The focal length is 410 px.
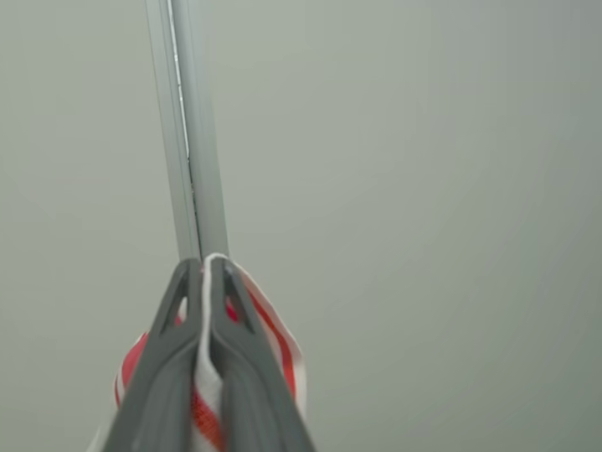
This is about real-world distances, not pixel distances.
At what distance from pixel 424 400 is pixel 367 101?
492mm

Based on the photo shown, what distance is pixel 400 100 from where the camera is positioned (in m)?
0.677

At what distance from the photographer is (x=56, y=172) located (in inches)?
16.84

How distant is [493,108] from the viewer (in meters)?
0.784

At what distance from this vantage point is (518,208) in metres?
0.813

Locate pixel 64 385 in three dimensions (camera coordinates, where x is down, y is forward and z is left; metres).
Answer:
(0.186, 0.425, 0.272)

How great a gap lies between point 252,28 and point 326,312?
406mm

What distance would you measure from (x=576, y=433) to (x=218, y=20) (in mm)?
1061

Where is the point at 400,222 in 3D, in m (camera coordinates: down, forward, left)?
(-0.003, 0.687, -0.152)

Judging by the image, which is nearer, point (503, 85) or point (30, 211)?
point (30, 211)

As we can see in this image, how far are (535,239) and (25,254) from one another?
2.780ft

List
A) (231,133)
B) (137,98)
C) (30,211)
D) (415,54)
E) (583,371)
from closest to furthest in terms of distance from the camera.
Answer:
(30,211) < (137,98) < (231,133) < (415,54) < (583,371)

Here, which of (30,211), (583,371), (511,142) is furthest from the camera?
(583,371)

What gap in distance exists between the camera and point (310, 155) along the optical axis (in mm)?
600

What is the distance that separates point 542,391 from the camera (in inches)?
34.67

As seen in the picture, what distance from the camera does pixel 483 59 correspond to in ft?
2.527

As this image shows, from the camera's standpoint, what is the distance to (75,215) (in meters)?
0.438

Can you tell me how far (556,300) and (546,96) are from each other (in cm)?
38.9

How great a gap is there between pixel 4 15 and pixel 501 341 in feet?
3.003

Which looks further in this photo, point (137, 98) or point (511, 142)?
point (511, 142)

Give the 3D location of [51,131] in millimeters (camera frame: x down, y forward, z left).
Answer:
(-109, 426, 281)

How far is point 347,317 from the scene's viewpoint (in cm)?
63.7

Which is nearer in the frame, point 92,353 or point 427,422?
point 92,353
